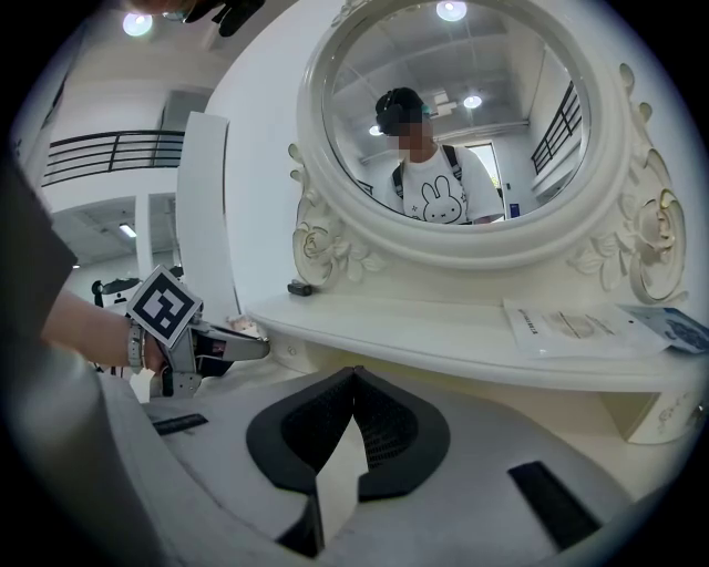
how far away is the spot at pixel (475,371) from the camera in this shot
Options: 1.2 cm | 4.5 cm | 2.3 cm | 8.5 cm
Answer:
8.5 cm
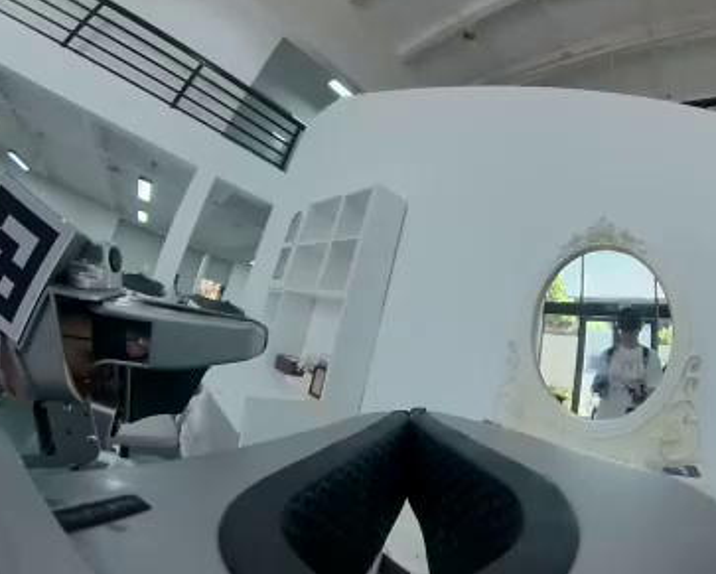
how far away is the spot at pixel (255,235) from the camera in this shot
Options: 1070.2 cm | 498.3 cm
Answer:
498.3 cm
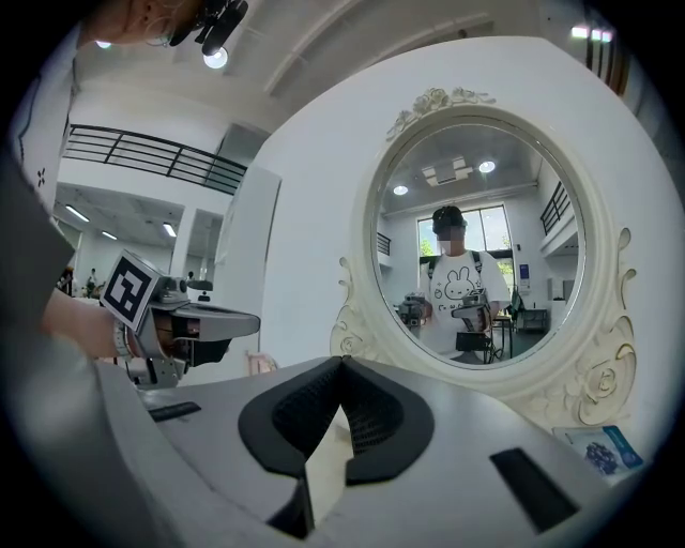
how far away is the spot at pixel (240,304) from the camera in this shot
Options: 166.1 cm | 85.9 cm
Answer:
85.9 cm
